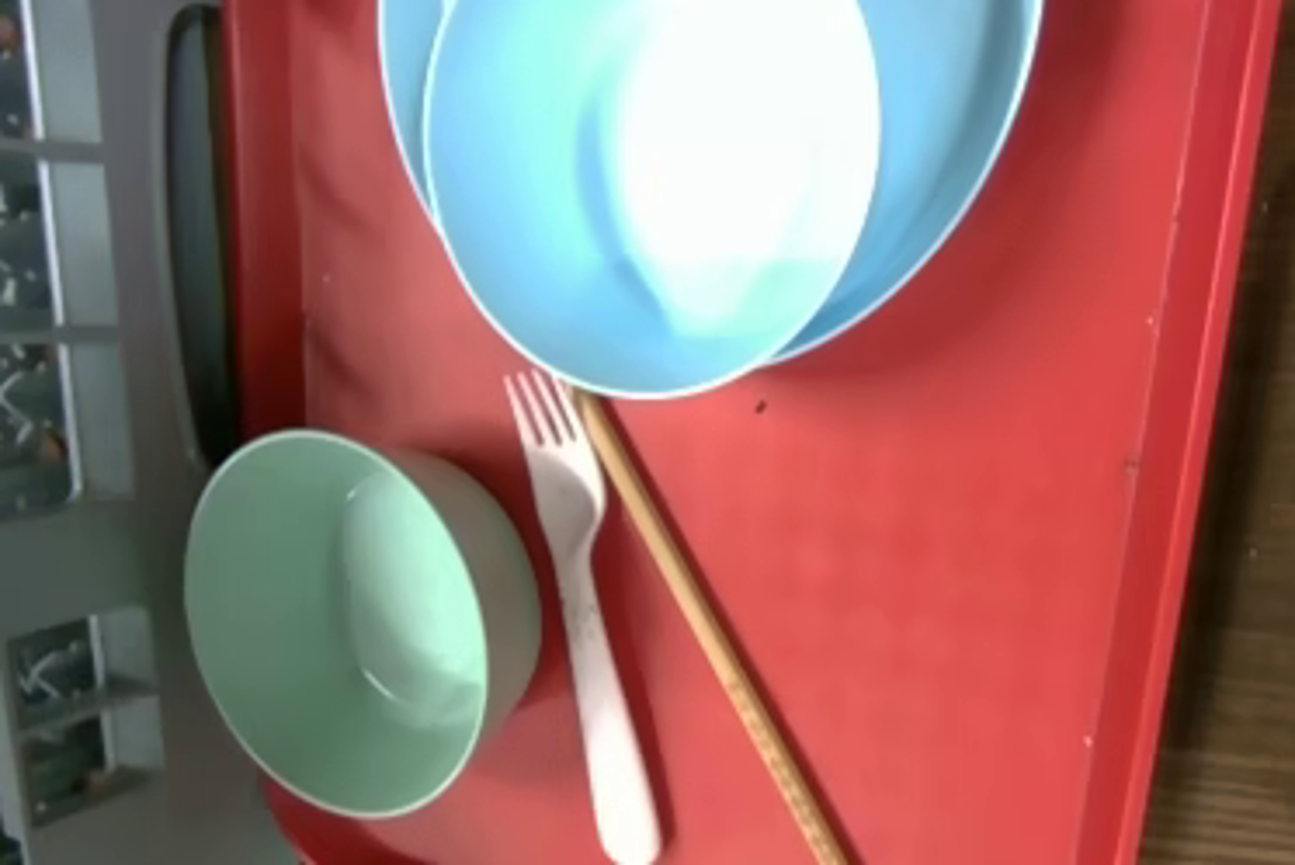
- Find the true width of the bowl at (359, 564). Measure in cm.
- 11.5 centimetres
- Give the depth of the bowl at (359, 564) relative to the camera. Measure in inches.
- 15.1 inches
